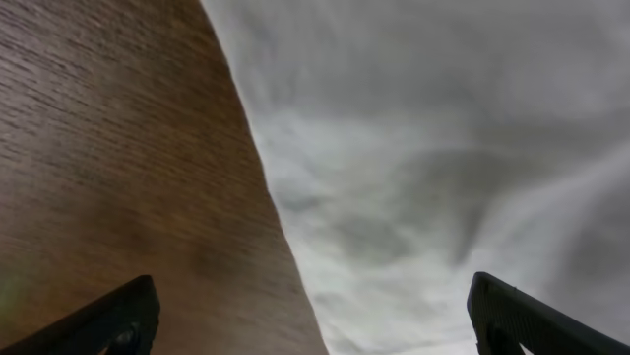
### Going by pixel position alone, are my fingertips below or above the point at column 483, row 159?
In the photo, the fingertips are below the point at column 483, row 159.

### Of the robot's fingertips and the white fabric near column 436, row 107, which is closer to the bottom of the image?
The robot's fingertips are closer to the bottom edge than the white fabric near column 436, row 107.

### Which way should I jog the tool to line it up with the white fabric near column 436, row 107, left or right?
From what I can see, right.

